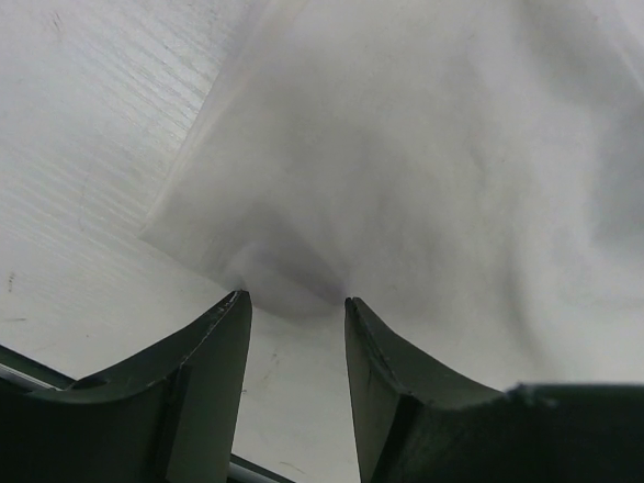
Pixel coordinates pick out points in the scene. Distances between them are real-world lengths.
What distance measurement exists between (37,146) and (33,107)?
0.040ft

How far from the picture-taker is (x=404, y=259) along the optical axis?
5.95 inches

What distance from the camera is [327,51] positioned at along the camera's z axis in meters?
0.119

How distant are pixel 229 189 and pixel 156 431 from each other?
8.8 cm

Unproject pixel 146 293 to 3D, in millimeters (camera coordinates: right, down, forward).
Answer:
(-66, 19, 158)

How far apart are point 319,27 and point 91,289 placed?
0.121m

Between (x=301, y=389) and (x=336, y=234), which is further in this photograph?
(x=301, y=389)

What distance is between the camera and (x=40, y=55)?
0.119 meters

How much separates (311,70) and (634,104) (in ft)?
0.305

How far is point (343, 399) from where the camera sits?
0.185 meters

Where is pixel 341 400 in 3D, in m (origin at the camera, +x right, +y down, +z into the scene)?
(0.009, 0.069, 0.185)

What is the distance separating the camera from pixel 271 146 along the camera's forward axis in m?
0.132

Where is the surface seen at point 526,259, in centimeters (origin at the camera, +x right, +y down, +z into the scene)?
(7.1, 0.6, 15.1)

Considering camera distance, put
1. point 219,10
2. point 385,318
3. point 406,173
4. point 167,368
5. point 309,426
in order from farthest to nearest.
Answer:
point 309,426 > point 385,318 > point 406,173 > point 219,10 > point 167,368

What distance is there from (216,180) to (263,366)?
81 mm

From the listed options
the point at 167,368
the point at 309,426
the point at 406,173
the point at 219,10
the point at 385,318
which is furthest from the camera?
the point at 309,426

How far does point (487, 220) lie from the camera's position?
0.143 m

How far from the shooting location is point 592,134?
13.0cm

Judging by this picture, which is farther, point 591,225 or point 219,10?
point 591,225

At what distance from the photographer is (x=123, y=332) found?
0.549ft

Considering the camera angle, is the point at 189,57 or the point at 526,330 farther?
the point at 526,330

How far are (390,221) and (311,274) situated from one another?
0.111 feet

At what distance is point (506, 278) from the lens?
15.4cm
